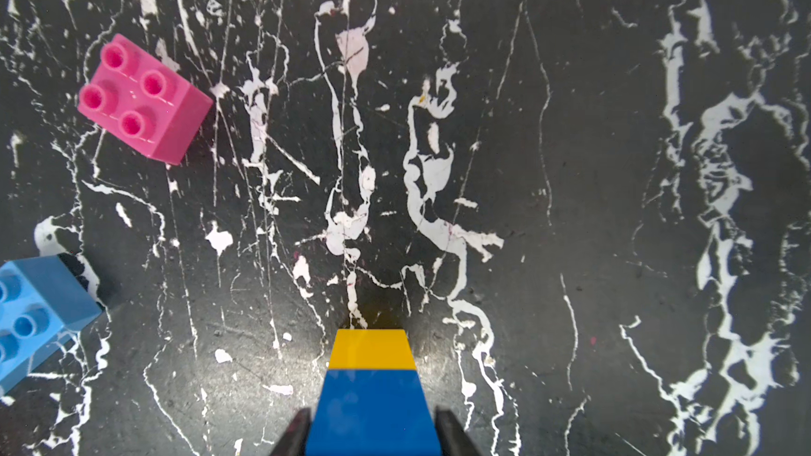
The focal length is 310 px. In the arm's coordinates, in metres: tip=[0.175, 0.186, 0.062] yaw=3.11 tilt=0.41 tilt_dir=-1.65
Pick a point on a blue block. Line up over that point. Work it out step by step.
Blue block: pixel (30, 307)
Spot straight below the gripper: (379, 424)
Offset right in the image ≈ -0.141 m
Offset up in the image ≈ 0.025 m
Image right, in the arm's axes = (cos(yaw), sin(yaw)) = (cos(3.11), sin(3.11)) = (-1.000, 0.032)
Image up, in the arm's axes = (-sin(yaw), cos(yaw)) = (-0.032, -1.000)
Move = offset right × image right + offset up × image up = -0.141 × (-1.000, 0.032) + 0.025 × (-0.032, -1.000) = (0.140, -0.030) m
Goal = tip + move = (0.175, 0.186) + (0.140, -0.030) = (0.315, 0.156) m
Length of the move = √(0.140² + (-0.030)²) = 0.143 m
Lined up already (within 0.02 m)? 0.143 ≥ 0.02, so no
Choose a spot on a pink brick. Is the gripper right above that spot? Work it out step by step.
Pink brick: pixel (142, 103)
Spot straight below the gripper: (379, 424)
Offset right in the image ≈ -0.092 m
Offset up in the image ≈ 0.099 m
Image right, in the arm's axes = (cos(yaw), sin(yaw)) = (cos(3.11), sin(3.11)) = (-1.000, 0.032)
Image up, in the arm's axes = (-sin(yaw), cos(yaw)) = (-0.032, -1.000)
Move = offset right × image right + offset up × image up = -0.092 × (-1.000, 0.032) + 0.099 × (-0.032, -1.000) = (0.089, -0.102) m
Goal = tip + move = (0.175, 0.186) + (0.089, -0.102) = (0.264, 0.084) m
Length of the move = √(0.089² + (-0.102)²) = 0.135 m
Lined up (within 0.02 m)? 0.135 ≥ 0.02, so no
